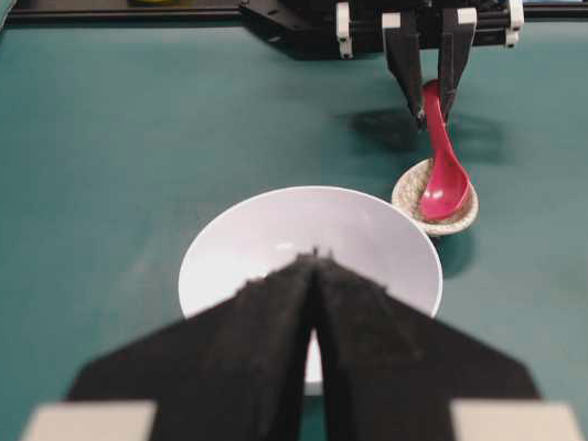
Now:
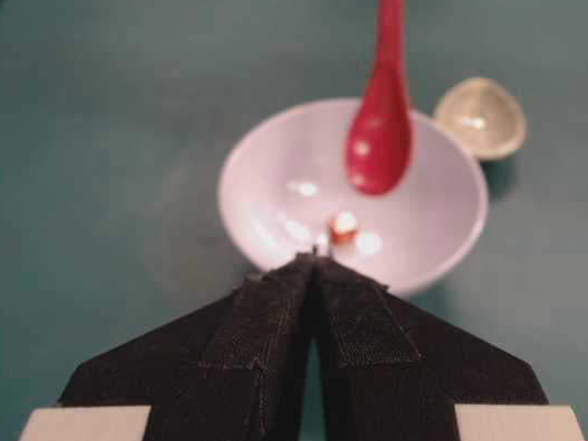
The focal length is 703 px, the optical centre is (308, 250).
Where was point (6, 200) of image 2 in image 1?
out of view
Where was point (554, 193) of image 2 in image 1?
[512, 265]
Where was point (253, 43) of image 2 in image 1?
[211, 133]
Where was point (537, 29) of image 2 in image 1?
[486, 105]
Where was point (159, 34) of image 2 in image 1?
[119, 129]
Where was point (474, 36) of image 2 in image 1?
hidden
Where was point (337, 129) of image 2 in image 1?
[294, 214]
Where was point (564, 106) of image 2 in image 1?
[516, 178]
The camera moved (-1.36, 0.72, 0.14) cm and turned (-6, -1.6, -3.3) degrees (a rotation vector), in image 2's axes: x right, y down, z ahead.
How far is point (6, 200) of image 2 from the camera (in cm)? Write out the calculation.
Match in image 1: out of view, so can't triangulate
Depth by eye ~ 50.9 cm
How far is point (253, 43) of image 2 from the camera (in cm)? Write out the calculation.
Match in image 1: (211, 133)
Lens distortion: small
Corrected for the turn = (211, 133) rotated by (6, 1.6, 3.3) degrees = (238, 51)
Disparity in x = 238 - 253 = -15 px
Pixels from centre = 238 - 308 = -70 px
Depth = (focal length * move right - pixels from centre * move ahead) / disparity = (703 * (-1.36) - (-70) * 0.14) / (-15) = (-956.08 - (-9.8)) / (-15) = -946.28 / (-15) = 63.1 cm
